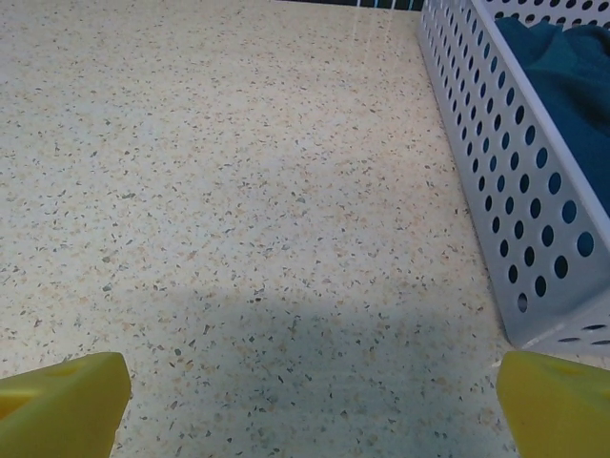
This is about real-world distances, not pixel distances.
Straight-line distance, the spot at (x=452, y=318) to the spot at (x=273, y=43): 28 centimetres.
Out of the spot at (x=485, y=341) and the spot at (x=273, y=43), closest to the camera is the spot at (x=485, y=341).
The distance from the camera to the spot at (x=313, y=393) comes out to 16 centimetres.
Of the spot at (x=452, y=318) and the spot at (x=146, y=16), the one nearer the lens is the spot at (x=452, y=318).
